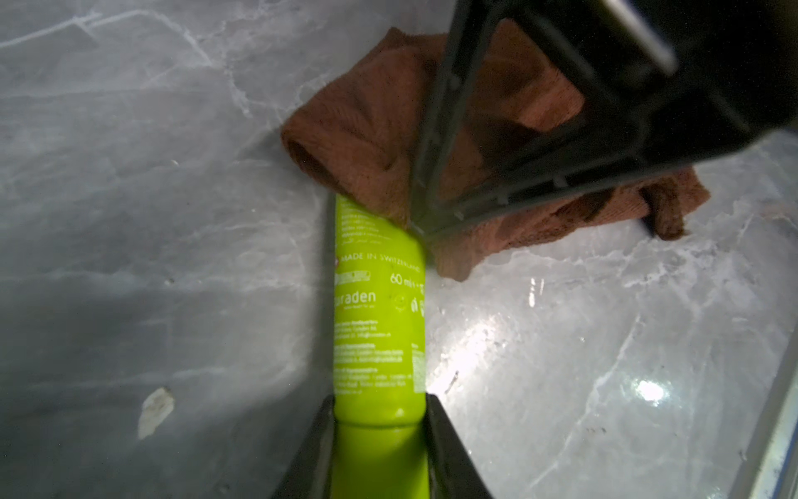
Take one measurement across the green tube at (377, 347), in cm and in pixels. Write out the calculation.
Actual size ≈ 3.0 cm
Edge pixels: (333, 347), (424, 347)
Size in the image = 424 - 333 = 91 px
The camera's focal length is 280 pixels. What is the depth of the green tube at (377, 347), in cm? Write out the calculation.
Distance = focal length · actual size / size in the image = 280 · 3.0 / 91 = 9.2 cm
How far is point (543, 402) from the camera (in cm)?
11.6
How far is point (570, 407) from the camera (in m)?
0.119
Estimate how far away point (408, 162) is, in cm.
9.8
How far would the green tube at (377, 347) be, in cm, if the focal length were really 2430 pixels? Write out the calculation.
Distance = focal length · actual size / size in the image = 2430 · 3.0 / 91 = 80.1 cm
